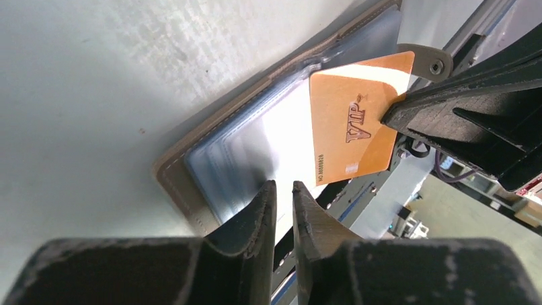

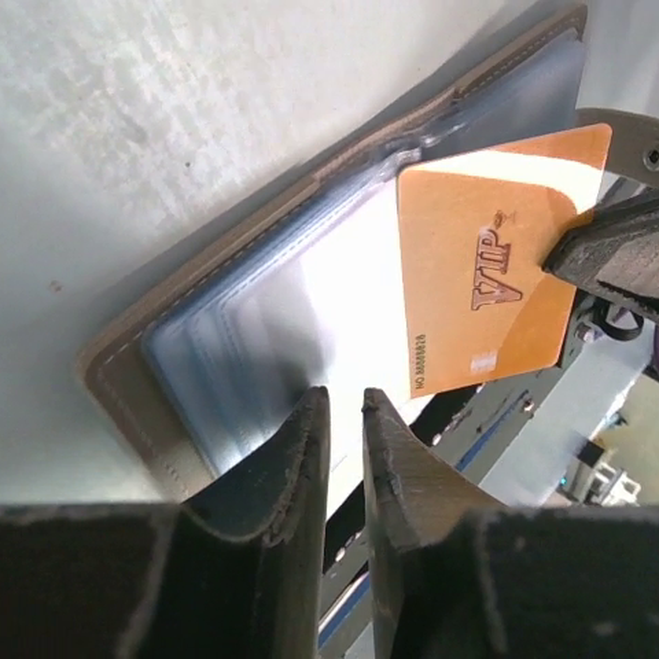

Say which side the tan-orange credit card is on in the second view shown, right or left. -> right
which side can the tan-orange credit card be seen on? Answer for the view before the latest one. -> right
